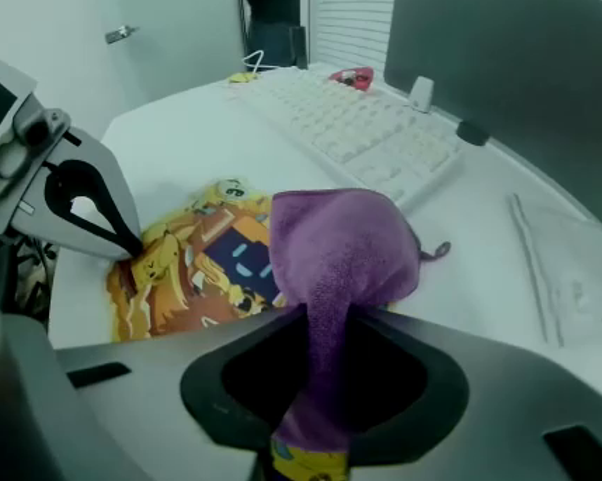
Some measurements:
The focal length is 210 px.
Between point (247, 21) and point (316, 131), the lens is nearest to point (316, 131).
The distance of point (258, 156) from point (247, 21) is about 1535 millimeters.
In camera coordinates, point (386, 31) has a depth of 282 millimeters.
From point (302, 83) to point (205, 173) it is 217 millimeters.
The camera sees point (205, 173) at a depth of 231 millimeters.
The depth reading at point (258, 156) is 241 millimeters.
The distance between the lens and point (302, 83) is 287 millimeters.
